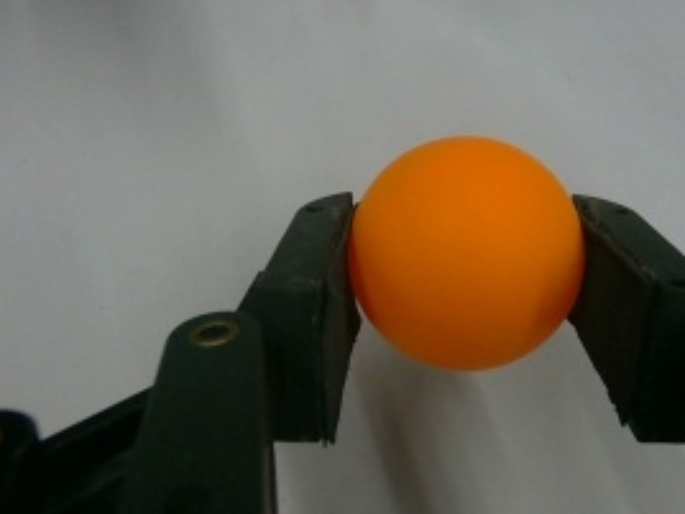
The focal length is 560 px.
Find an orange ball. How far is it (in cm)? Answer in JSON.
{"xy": [466, 251], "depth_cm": 7.1}
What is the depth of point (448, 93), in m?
0.17
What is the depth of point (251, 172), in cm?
15.0
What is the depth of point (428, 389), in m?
0.13
